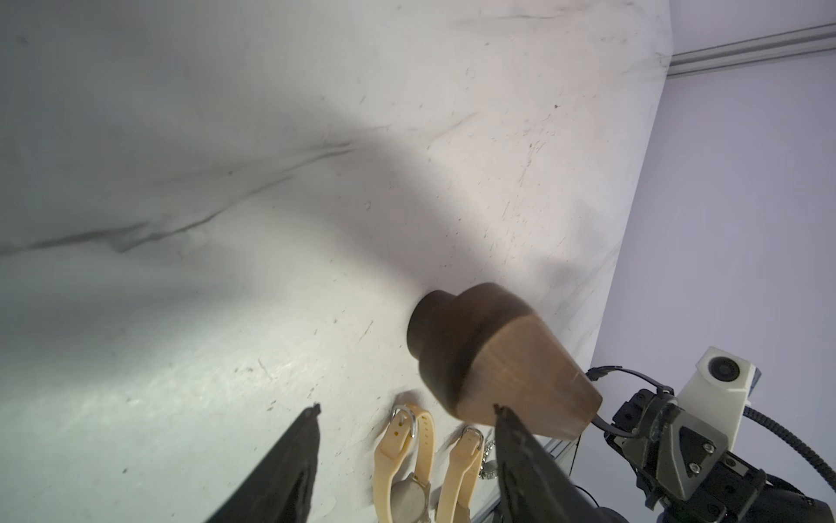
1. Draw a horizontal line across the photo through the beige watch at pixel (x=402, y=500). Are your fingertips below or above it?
Above.
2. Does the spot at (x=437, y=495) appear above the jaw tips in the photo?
No.
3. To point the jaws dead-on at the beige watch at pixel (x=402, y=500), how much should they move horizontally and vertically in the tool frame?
Left by 0.01m and down by 0.15m.
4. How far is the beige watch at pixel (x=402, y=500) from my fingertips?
0.16m.
